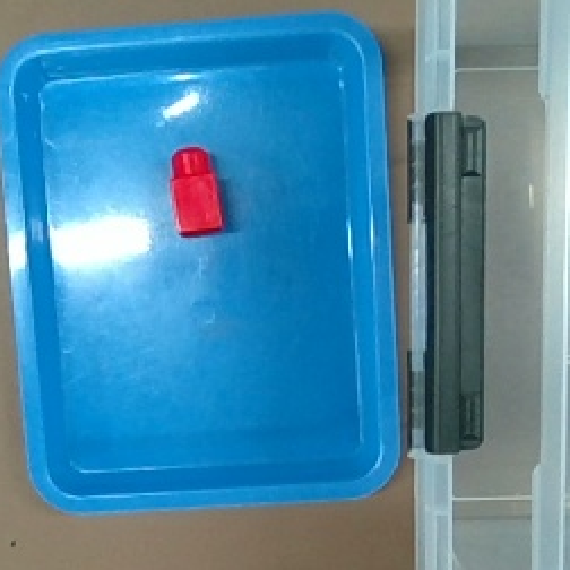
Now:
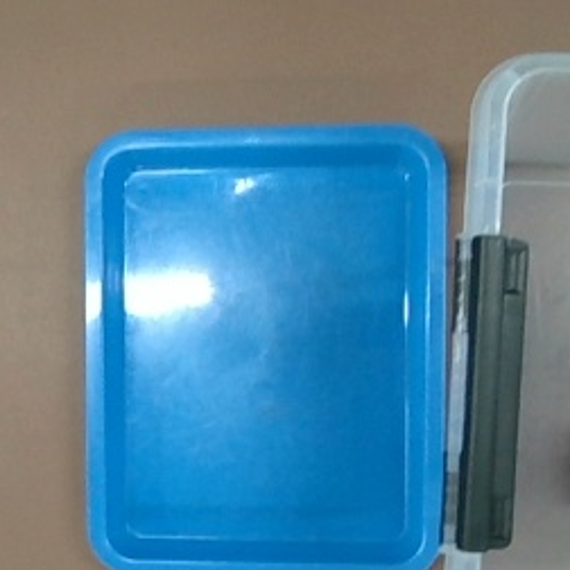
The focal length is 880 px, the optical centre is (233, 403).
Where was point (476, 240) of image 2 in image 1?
[429, 120]
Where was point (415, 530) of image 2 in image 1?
[371, 443]
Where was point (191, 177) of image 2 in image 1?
[110, 83]
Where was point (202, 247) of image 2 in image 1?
[127, 159]
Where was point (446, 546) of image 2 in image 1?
[415, 450]
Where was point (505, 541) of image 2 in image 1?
[477, 441]
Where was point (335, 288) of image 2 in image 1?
[277, 193]
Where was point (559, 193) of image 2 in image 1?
[509, 75]
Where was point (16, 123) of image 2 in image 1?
out of view
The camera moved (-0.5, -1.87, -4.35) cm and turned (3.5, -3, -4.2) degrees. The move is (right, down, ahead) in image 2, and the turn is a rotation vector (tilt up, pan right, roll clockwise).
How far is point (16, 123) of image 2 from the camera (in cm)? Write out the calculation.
Same point in image 1: out of view, so can't triangulate
Depth: about 67.4 cm
